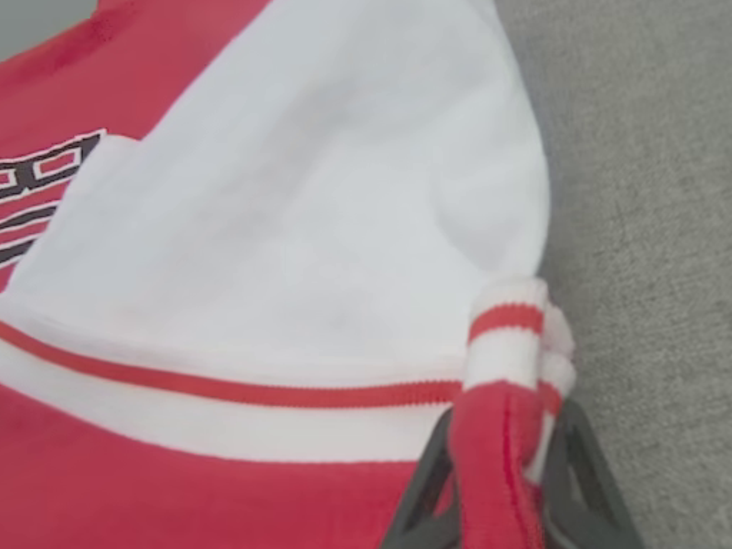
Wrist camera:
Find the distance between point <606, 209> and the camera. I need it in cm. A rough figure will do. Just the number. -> 13
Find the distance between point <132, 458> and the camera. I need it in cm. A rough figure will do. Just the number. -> 13
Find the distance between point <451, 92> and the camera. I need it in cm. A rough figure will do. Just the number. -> 13
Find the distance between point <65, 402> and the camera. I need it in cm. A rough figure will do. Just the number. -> 15
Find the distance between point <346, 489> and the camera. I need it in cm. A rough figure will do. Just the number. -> 11
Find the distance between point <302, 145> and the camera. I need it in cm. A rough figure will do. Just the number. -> 14
